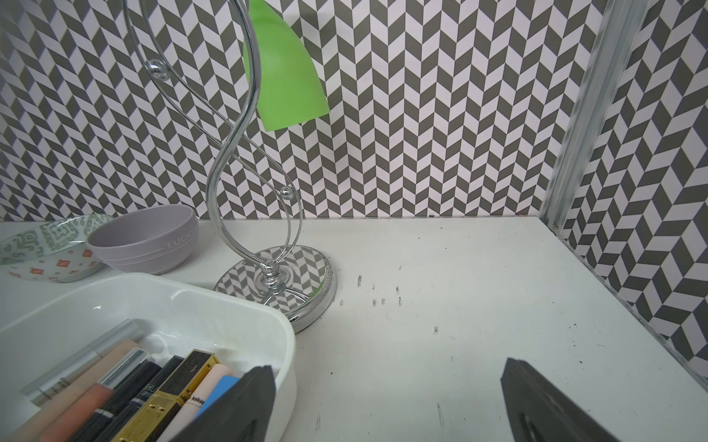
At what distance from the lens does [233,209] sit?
19.87 inches

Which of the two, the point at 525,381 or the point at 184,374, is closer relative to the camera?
the point at 525,381

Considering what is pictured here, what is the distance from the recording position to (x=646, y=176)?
324 mm

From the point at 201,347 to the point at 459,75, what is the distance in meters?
0.484

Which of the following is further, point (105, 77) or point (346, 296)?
point (105, 77)

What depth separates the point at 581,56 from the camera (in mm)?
375

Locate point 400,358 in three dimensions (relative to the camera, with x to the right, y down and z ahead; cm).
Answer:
(2.8, 11.5, 24.0)

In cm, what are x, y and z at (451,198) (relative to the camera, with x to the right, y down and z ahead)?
(15.7, -5.9, 48.4)

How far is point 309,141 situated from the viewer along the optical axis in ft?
1.459

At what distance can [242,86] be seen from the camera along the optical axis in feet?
1.336

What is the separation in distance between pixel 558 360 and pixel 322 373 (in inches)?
8.78

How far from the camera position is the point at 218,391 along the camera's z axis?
0.658ft

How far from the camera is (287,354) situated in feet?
0.562

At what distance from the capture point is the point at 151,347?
0.839ft

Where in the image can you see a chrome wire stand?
[276, 283]

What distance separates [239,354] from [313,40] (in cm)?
41.2

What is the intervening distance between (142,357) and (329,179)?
344 millimetres

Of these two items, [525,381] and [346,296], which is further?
[346,296]
